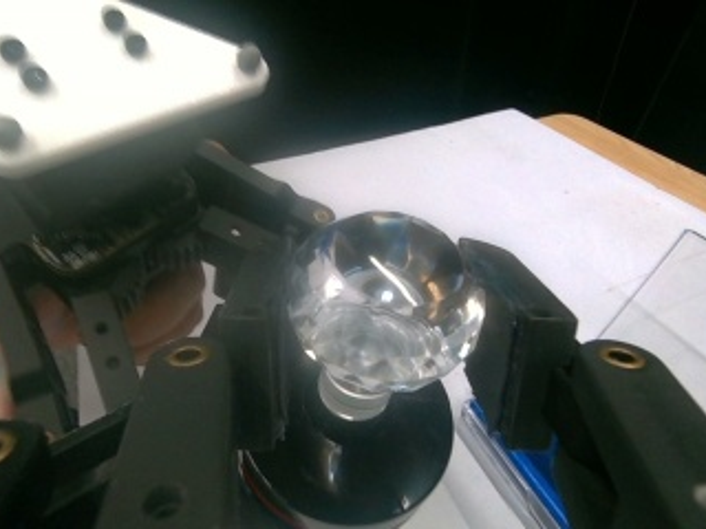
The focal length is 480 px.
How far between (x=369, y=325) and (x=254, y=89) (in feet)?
0.21

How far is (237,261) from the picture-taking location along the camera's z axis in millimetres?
157

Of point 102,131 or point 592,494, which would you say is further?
point 102,131

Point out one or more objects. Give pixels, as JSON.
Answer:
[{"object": "faceted clear knob", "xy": [384, 289]}]

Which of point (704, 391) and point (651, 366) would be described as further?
point (704, 391)

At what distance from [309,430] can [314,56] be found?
112.5 cm

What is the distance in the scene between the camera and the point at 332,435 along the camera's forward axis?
0.10 metres

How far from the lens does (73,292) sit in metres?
0.13

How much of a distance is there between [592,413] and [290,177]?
41.1 centimetres

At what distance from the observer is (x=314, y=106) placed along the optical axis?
1.16 metres

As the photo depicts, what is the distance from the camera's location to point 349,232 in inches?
3.46

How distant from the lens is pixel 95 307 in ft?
0.41

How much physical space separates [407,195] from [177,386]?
38.4 cm

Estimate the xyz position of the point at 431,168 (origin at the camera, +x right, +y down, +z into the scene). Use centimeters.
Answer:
(7.5, -9.3, 46.7)

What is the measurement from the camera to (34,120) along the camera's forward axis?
8.5 centimetres

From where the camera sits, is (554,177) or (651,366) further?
(554,177)

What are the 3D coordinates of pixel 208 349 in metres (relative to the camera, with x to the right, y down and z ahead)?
(-0.022, 0.013, 0.072)

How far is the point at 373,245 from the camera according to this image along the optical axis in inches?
3.44
